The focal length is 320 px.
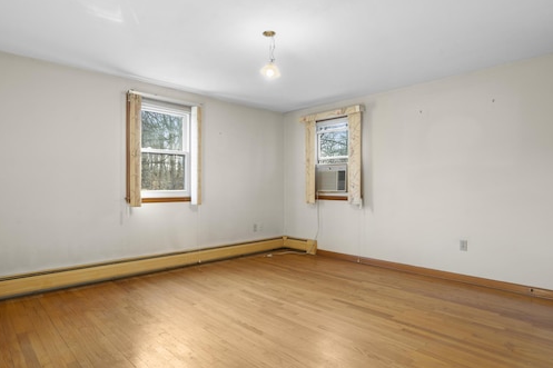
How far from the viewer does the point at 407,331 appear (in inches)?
101

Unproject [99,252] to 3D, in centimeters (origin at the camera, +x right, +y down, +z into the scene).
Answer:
(-214, 83, 380)

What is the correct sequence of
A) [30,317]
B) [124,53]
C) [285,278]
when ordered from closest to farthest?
[30,317] < [124,53] < [285,278]

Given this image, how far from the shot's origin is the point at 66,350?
2.15 m

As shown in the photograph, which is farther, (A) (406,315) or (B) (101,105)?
(B) (101,105)

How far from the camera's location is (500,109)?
3758 millimetres

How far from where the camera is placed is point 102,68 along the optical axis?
12.1 ft

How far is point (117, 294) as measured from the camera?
132 inches

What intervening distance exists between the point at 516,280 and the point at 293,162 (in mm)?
3604

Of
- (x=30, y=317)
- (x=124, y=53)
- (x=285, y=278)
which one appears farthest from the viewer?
(x=285, y=278)

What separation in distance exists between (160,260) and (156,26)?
2854 millimetres

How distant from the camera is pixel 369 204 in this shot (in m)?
4.86

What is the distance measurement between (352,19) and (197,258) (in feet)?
11.8

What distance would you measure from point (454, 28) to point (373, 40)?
667 millimetres

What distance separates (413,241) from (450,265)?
0.51 meters

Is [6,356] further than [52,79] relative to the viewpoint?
No

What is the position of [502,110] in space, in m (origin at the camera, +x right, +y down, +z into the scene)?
(2.52, -0.82, 3.74)

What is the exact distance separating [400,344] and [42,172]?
379 centimetres

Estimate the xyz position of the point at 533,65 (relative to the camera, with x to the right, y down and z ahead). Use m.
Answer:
(2.71, -1.26, 3.56)

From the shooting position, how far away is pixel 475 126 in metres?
3.92

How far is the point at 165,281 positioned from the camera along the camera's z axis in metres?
3.84

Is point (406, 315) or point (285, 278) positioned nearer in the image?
point (406, 315)

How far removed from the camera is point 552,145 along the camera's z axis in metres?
3.45
